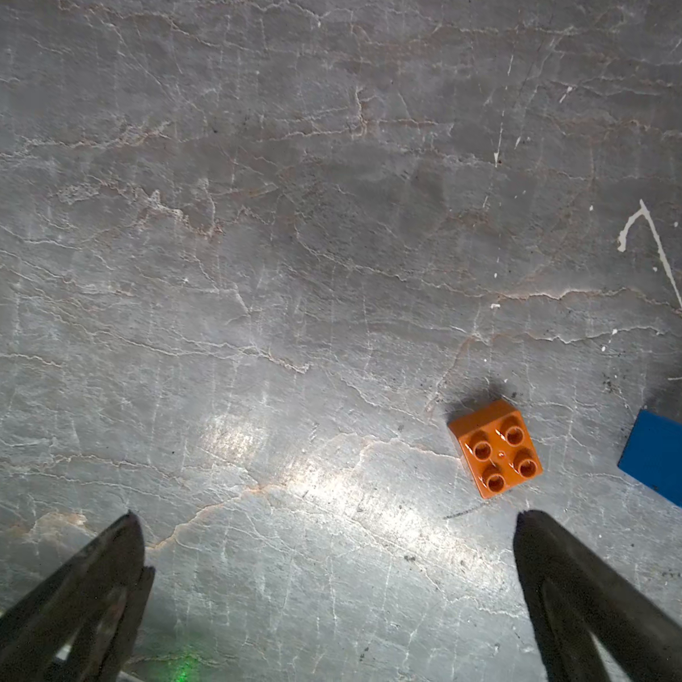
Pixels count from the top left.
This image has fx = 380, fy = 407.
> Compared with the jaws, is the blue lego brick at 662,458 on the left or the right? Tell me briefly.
Easy: right.
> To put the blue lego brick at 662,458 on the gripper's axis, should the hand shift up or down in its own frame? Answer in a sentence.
Shift down.
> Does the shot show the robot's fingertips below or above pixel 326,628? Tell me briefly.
The robot's fingertips appear above pixel 326,628 in the shot.
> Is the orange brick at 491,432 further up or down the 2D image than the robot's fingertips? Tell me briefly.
The orange brick at 491,432 is further up in the 2D image.
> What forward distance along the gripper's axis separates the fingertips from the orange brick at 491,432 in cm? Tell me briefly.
About 7.8 cm.
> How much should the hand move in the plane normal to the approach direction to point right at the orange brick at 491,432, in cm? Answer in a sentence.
Shift 7.4 cm to the right and 3.5 cm down.
